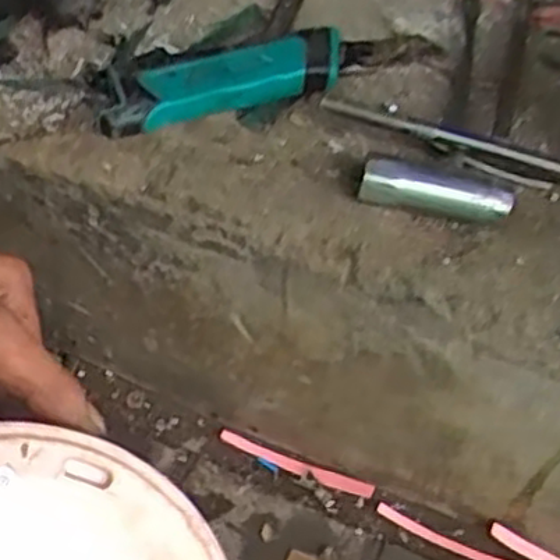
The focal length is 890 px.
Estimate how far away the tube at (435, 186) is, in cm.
40.2
